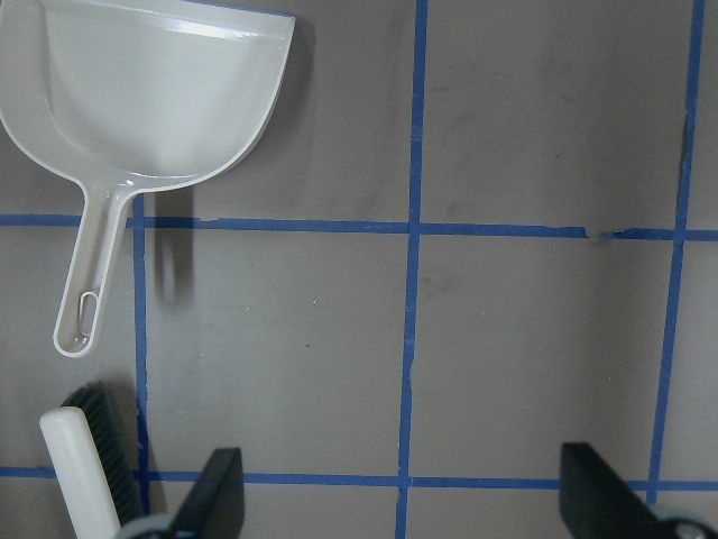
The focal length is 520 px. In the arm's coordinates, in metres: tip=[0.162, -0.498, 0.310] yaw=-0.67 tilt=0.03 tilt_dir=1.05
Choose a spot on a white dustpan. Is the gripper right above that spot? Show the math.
White dustpan: at (132, 98)
Going straight down, the gripper lands at: (377, 313)
Gap right in the image ≈ -0.207 m
Gap up in the image ≈ 0.192 m
Image right, in the arm's axes = (cos(yaw), sin(yaw)) = (cos(-0.67), sin(-0.67)) = (0.784, -0.621)
Image up, in the arm's axes = (-sin(yaw), cos(yaw)) = (0.621, 0.784)
Move = gap right × image right + gap up × image up = -0.207 × (0.784, -0.621) + 0.192 × (0.621, 0.784) = (-0.043, 0.279) m
Goal = tip + move = (0.162, -0.498) + (-0.043, 0.279) = (0.119, -0.219) m
Length of the move = √((-0.043)² + 0.279²) = 0.282 m
Lined up (within 0.02 m)? 0.282 ≥ 0.02, so no
